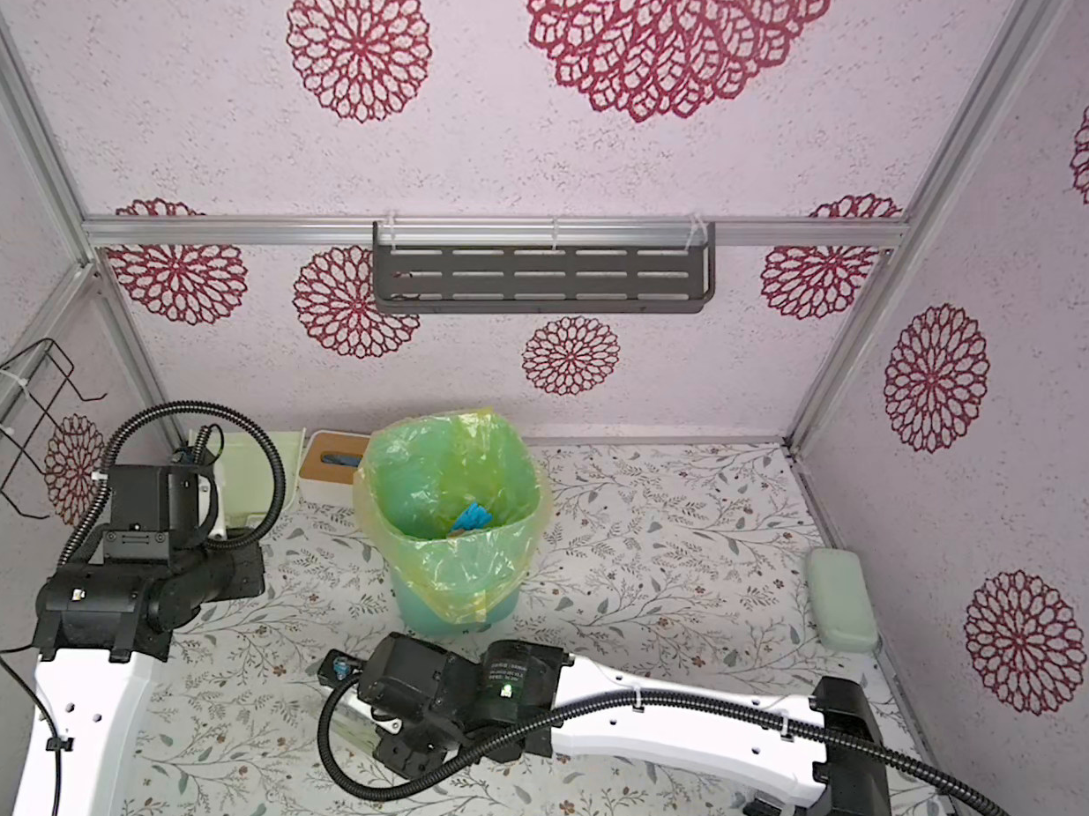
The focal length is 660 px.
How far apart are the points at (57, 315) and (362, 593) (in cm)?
57.0
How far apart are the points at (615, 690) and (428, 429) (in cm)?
50.4
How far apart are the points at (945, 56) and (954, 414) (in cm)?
44.2
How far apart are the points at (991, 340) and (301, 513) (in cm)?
102.2
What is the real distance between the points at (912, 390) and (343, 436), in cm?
90.7
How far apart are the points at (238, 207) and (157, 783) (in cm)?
78.9
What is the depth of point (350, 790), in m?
0.517
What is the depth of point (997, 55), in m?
0.779
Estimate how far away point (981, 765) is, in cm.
86.6
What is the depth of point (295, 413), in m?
1.220
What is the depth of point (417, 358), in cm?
114.4
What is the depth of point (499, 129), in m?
0.854
